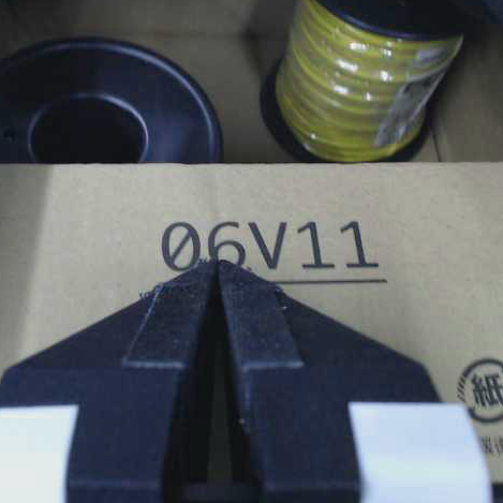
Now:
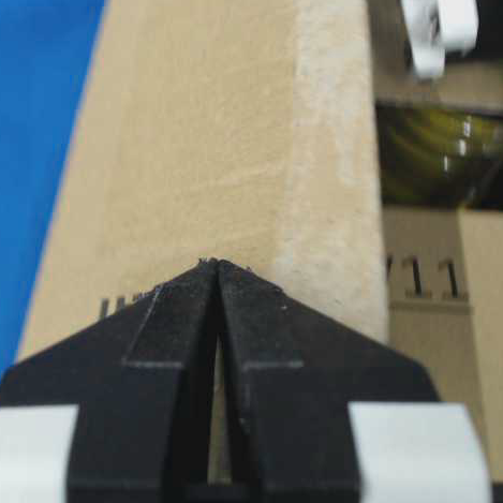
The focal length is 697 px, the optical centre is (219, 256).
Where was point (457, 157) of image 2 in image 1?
[383, 89]
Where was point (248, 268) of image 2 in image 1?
moved
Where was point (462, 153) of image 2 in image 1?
[388, 85]
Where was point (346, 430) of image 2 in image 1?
on the gripper
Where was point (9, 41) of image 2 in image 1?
out of view
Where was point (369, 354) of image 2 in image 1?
on the gripper
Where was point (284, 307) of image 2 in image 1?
on the gripper
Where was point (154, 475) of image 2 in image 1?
on the gripper
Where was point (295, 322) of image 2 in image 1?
on the gripper
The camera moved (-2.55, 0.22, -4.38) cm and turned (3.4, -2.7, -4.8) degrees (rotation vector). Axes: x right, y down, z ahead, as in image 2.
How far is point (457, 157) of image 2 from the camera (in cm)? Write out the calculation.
Same point in image 1: (383, 89)
Lens distortion: small
Corrected for the turn = (383, 89) rotated by (-3.4, 2.7, 4.8) degrees = (428, 146)
Shift in x = 428 - 457 = -29 px
Pixels from centre = 428 - 219 = 209 px
Depth = (focal length × move right - pixels from centre × move ahead) / shift = (697 × (-2.55) - 209 × (-4.38)) / (-29) = (-1777.35 - (-915.42)) / (-29) = -861.93 / (-29) = 29.7 cm
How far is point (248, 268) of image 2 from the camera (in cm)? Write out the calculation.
Same point in image 1: it moved, so can't triangulate
Depth ≈ 16.9 cm
